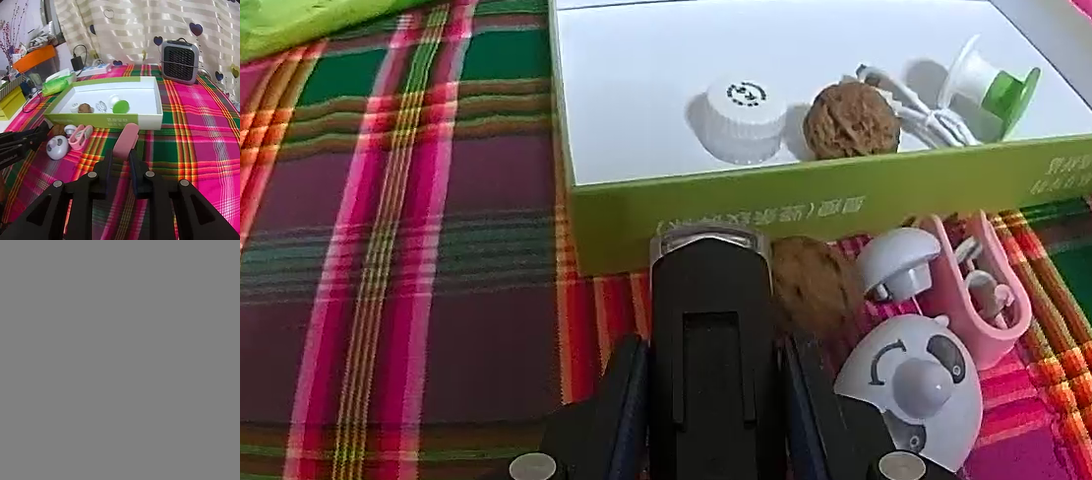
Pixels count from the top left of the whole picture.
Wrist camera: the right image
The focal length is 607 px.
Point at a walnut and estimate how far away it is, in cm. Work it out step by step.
Position in the image: (851, 129)
Opposite edges: (803, 122), (896, 113)
Size in the image = sqrt((896 - 803)**2 + (122 - 113)**2) = 93 px
True size ~ 3.0 cm
Depth = focal length * true size / size in the image = 607 * 3.0 / 93 = 19.6 cm
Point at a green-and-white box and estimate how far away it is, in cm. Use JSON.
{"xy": [812, 208], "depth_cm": 16.4}
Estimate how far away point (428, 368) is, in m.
0.141
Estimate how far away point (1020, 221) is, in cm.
19.5
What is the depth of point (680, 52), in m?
0.241
